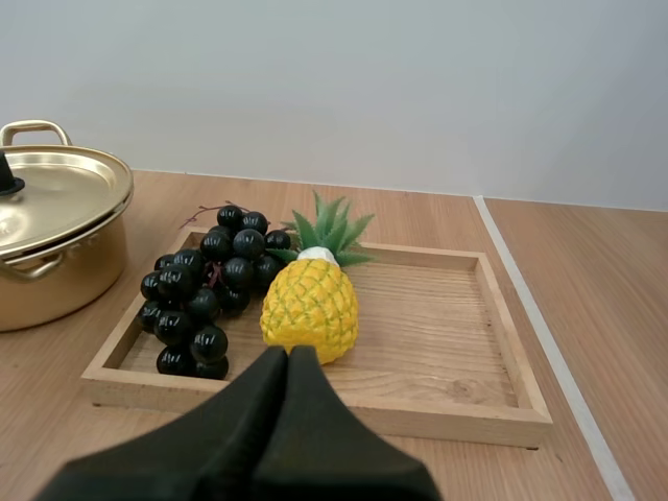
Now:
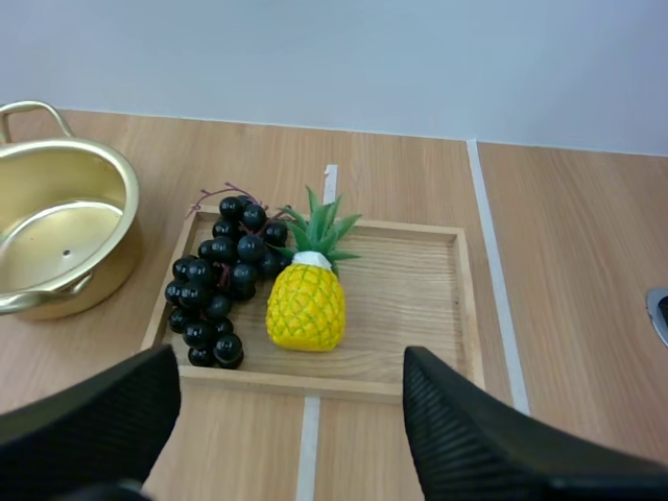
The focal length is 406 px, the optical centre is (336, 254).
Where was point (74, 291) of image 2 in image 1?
[32, 275]
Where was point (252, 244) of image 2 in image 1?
[250, 238]
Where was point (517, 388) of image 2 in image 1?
[586, 423]
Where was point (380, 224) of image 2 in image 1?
[392, 248]
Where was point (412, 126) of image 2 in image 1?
[417, 182]
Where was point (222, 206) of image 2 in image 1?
[220, 214]
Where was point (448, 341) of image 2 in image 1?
[486, 364]
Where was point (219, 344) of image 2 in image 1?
[199, 338]
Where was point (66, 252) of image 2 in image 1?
hidden
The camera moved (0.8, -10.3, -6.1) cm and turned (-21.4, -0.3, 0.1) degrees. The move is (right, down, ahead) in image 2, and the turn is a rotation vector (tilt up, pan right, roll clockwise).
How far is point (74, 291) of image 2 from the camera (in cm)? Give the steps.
Same point in image 1: (32, 275)
Lens distortion: small
Without the rotation = (32, 275) rotated by (21.4, 0.3, -0.1) degrees = (19, 119)
Disparity in y = 119 - 291 = -172 px
Pixels from centre = 119 - 254 = -135 px
Depth = (focal length × move down - pixels from centre × move ahead) / disparity = (406 × (-10.3) - (-135) × (-6.1)) / (-172) = (-4181.8 - 823.5) / (-172) = -5005.3 / (-172) = 29.1 cm
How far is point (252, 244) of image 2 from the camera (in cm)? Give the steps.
Same point in image 1: (250, 238)
Lens distortion: small
Without the rotation = (250, 238) rotated by (21.4, 0.3, -0.1) degrees = (244, 76)
Disparity in y = 76 - 244 = -168 px
Pixels from centre = 76 - 254 = -178 px
Depth = (focal length × move down - pixels from centre × move ahead) / disparity = (406 × (-10.3) - (-178) × (-6.1)) / (-168) = (-4181.8 - 1085.8) / (-168) = -5267.6 / (-168) = 31.4 cm
